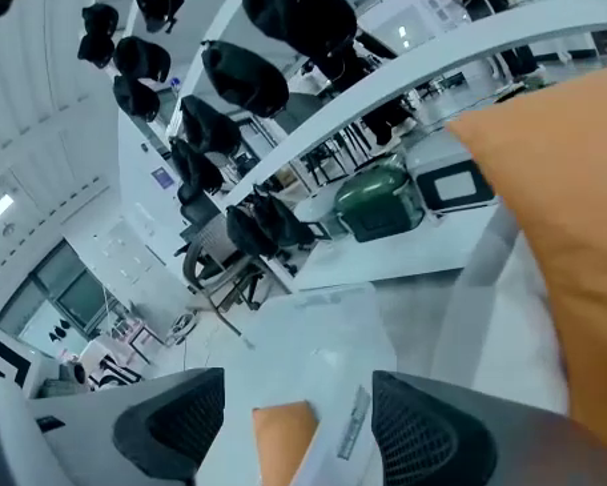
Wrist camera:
Query: What's the depth of the spot at pixel column 184, row 169 in this frame, in m?
Result: Approx. 0.677 m.
Query: farther from camera: the spot at pixel column 159, row 361 or the spot at pixel column 441, row 360?
Result: The spot at pixel column 159, row 361.
Query: What's the distance from my viewpoint to the spot at pixel column 404, row 386, in m?
Result: Approx. 0.062 m.
Query: Estimate the distance between the camera and the spot at pixel column 210, row 410. Give it in m.
Result: Approx. 0.061 m.
